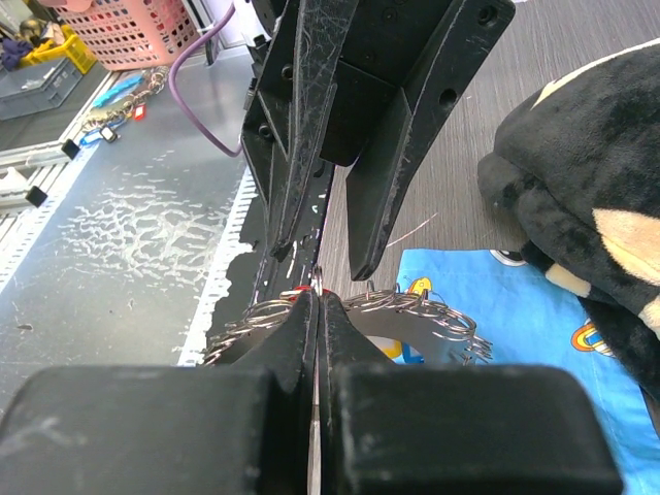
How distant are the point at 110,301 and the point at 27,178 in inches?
16.66

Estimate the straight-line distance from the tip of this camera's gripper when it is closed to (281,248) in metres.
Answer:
0.02

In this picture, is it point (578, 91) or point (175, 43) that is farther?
point (175, 43)

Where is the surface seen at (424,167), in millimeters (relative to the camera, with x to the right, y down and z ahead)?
(118, -100, 480)

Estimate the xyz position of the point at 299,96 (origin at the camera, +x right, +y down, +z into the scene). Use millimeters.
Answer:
(-9, -56, 145)

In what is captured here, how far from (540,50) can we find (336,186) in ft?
1.12

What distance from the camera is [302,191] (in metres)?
0.15

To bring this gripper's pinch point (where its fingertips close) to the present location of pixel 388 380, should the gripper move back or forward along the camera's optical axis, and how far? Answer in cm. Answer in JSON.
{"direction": "back", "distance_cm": 11.5}

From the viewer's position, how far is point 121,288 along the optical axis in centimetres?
50.2

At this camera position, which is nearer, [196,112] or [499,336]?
[499,336]

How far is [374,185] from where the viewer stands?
171mm

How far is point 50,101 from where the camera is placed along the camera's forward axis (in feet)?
9.53

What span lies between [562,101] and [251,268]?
334 mm

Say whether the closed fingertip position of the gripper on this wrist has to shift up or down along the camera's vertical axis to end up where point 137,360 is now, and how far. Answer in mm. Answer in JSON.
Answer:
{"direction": "down", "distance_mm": 99}

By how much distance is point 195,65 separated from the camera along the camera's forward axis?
2.669ft

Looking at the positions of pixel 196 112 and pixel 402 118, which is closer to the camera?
pixel 402 118

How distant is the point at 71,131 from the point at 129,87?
0.472 ft

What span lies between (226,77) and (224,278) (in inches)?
17.96

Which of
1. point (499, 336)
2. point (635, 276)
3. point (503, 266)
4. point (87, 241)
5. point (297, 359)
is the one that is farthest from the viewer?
point (87, 241)

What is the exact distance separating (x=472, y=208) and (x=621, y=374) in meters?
0.20

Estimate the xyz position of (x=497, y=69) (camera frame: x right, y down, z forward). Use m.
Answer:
(0.236, -0.249, 0.547)

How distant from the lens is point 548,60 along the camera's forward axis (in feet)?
1.74

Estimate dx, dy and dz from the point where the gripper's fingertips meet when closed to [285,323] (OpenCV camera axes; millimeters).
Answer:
(-9, 1, -39)

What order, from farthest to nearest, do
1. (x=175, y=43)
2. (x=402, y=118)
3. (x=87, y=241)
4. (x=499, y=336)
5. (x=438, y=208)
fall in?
(x=175, y=43) > (x=87, y=241) > (x=438, y=208) > (x=499, y=336) > (x=402, y=118)

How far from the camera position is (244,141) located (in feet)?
0.62

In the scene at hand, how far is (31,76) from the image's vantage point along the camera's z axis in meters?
2.95

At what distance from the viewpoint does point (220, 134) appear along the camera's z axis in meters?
0.64
